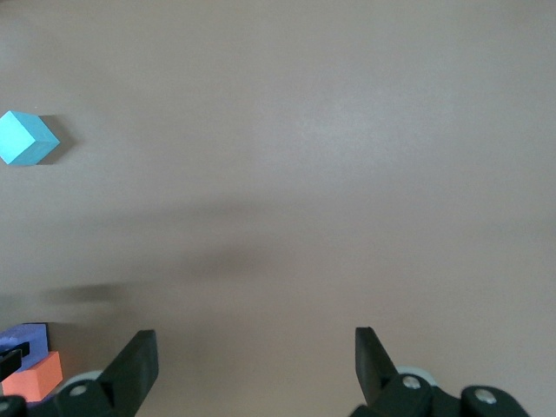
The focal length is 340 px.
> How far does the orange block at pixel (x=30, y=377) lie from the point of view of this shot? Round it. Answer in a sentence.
Seen from the camera, the orange block at pixel (x=30, y=377) lies at a depth of 54 centimetres.
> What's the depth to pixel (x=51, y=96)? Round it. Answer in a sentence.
Pixel (x=51, y=96) appears at a camera distance of 57 centimetres.
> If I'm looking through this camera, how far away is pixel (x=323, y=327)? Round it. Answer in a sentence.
The depth of pixel (x=323, y=327) is 62 centimetres.
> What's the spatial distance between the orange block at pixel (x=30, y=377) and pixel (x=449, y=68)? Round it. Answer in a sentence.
The distance from the orange block at pixel (x=30, y=377) to pixel (x=449, y=68) is 85 centimetres.
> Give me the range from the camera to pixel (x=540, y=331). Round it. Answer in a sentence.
The z-distance from the camera to pixel (x=540, y=331) is 61 centimetres.
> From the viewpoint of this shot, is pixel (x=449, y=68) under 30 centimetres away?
no
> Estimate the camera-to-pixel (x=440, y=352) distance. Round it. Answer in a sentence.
In this image, the depth of pixel (x=440, y=352) is roughly 62 centimetres.
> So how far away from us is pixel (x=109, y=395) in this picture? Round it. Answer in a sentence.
In this image, the depth of pixel (x=109, y=395) is roughly 11 centimetres.
